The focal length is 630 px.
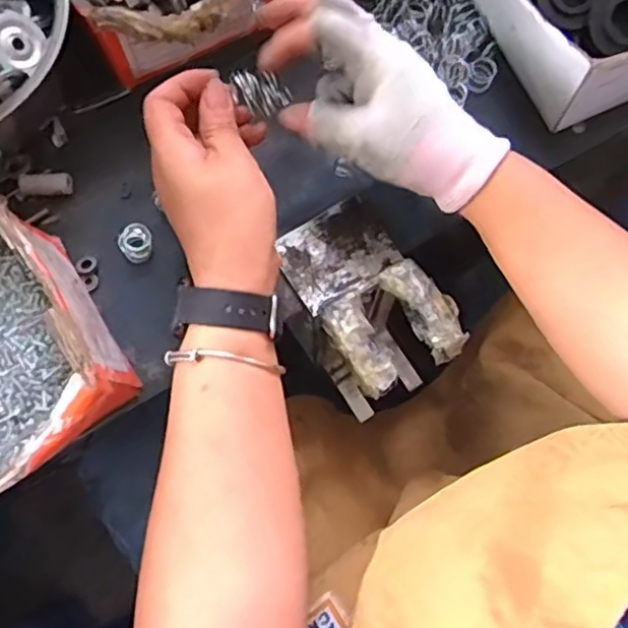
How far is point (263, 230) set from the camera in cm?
34.7

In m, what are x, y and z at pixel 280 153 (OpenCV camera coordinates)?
(-0.025, -0.120, 0.470)

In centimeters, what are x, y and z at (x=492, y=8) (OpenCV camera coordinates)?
(12.7, -21.8, 44.9)

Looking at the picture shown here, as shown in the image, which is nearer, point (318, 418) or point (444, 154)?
point (444, 154)

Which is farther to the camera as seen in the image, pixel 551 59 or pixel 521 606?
pixel 551 59

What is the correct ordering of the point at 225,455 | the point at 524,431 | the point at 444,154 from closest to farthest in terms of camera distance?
the point at 225,455 → the point at 444,154 → the point at 524,431

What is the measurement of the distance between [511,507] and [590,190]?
584 mm

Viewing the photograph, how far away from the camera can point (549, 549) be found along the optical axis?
0.922ft

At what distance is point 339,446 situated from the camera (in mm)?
567

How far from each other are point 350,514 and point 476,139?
32.1 cm

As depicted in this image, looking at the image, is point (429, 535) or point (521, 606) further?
point (429, 535)

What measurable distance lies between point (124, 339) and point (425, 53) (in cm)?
29.3

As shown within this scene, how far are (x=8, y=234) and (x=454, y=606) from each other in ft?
0.984

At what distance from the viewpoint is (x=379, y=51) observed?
346 millimetres

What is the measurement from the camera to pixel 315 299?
0.419 meters

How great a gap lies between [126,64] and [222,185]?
0.164 meters

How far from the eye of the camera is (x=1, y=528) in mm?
747

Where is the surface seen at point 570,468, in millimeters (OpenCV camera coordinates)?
(138, 84, 339)

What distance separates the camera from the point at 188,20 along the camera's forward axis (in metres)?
0.416

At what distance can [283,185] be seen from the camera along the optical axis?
0.481 metres

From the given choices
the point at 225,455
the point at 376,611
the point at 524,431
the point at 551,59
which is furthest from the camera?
the point at 524,431

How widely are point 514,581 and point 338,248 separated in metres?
0.238

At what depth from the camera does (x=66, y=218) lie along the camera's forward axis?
440 millimetres
